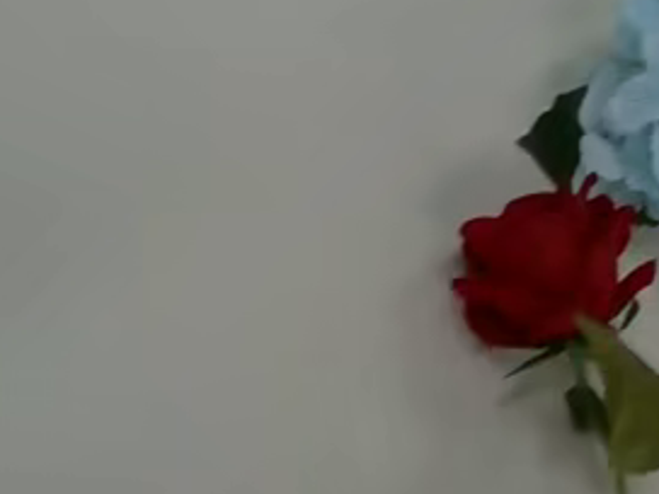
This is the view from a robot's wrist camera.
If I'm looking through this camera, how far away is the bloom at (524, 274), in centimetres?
About 38.3cm from the camera.

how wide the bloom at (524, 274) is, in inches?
That'd be about 3.0in.

